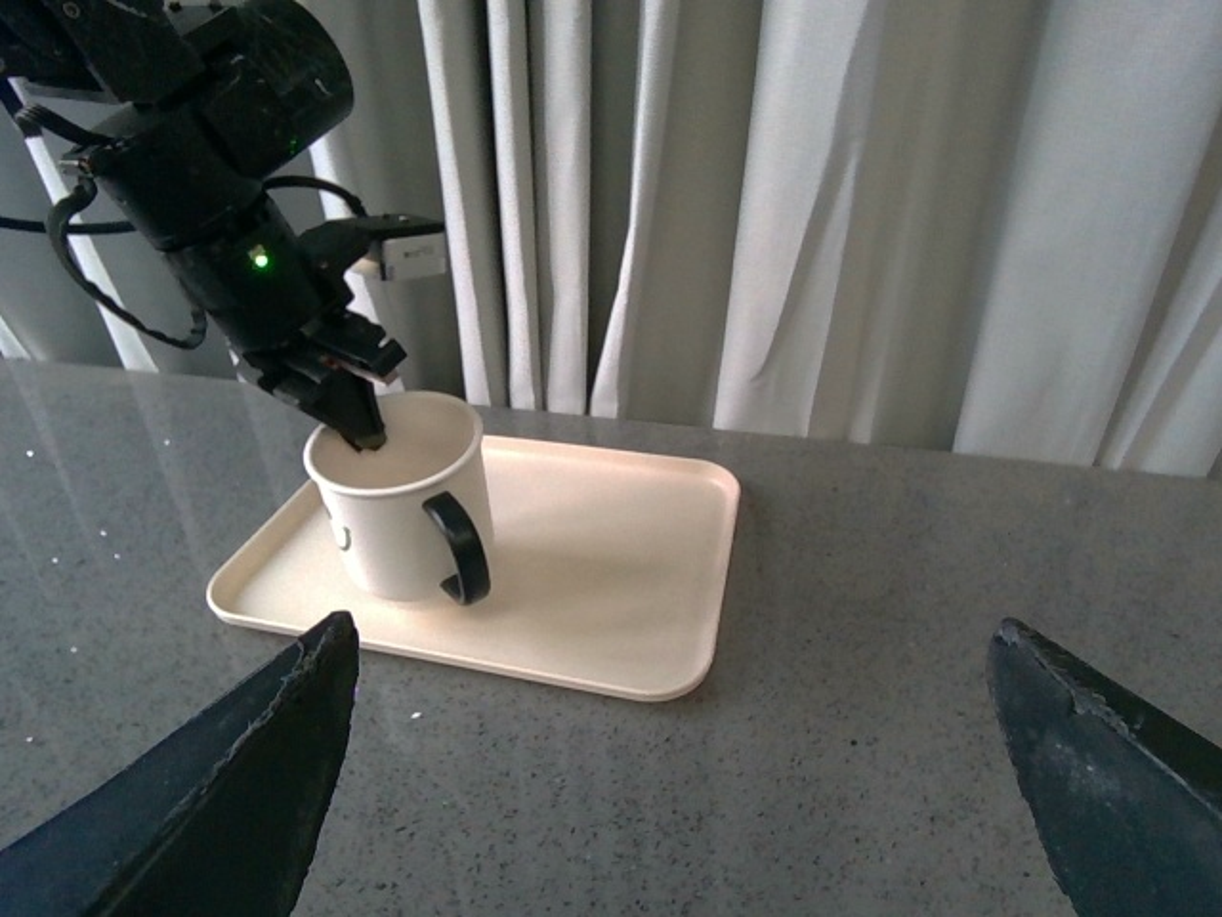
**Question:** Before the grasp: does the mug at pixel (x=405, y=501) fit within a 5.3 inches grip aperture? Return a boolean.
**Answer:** True

